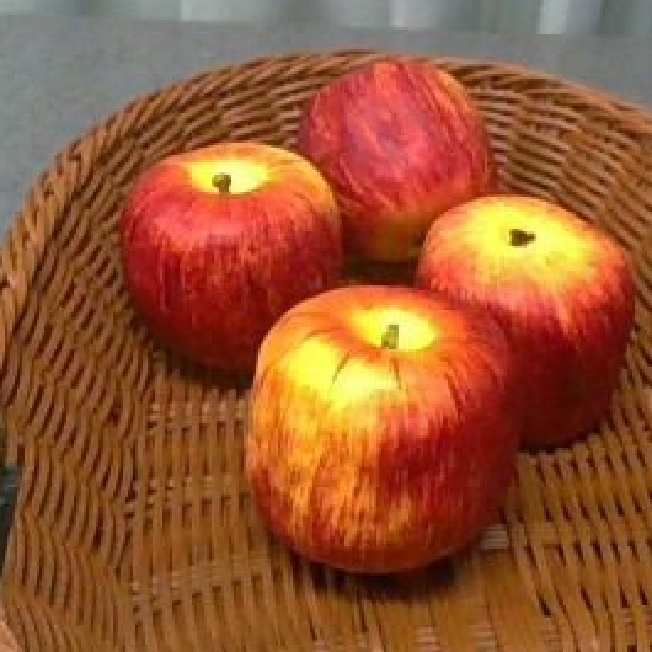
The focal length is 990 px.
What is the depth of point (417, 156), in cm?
33.5
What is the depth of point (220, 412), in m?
0.311
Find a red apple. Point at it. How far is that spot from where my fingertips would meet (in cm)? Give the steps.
Where the fingertips would meet: at (395, 413), depth ≈ 10.2 cm
Red apple: at (525, 259), depth ≈ 28.1 cm
Forward = object depth − fingertip depth = 28.1 − 10.2 = 17.9 cm
Right of the fingertips ≈ 5.3 cm
Down from the fingertips ≈ -0.6 cm
Total distance = √(forward² + right² + down²) = √(17.9² + 5.3² + (-0.6)²) = 18.7 cm
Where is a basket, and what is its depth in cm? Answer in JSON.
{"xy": [645, 623], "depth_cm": 24.4}
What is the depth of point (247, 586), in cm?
25.1
